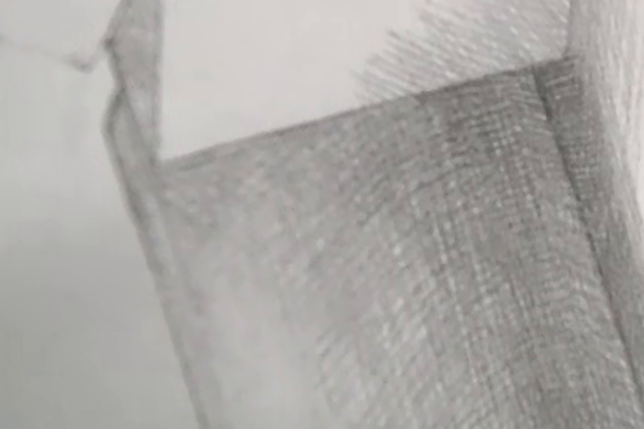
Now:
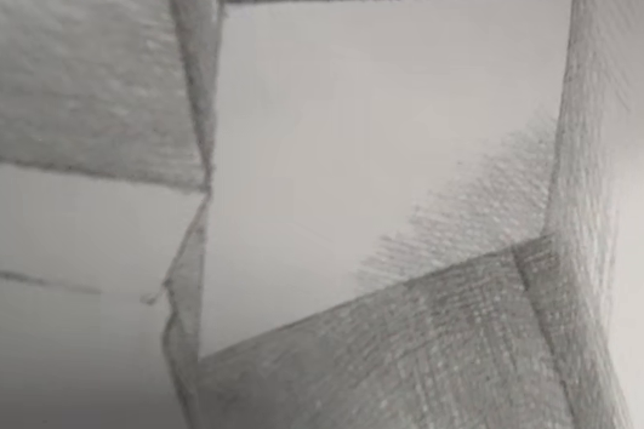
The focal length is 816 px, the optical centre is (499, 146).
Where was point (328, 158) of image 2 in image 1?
out of view
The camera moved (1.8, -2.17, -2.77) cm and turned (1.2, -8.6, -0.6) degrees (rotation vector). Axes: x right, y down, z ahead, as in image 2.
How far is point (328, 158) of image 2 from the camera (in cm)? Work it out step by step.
Same point in image 1: out of view, so can't triangulate
Estimated depth ≈ 11.0 cm
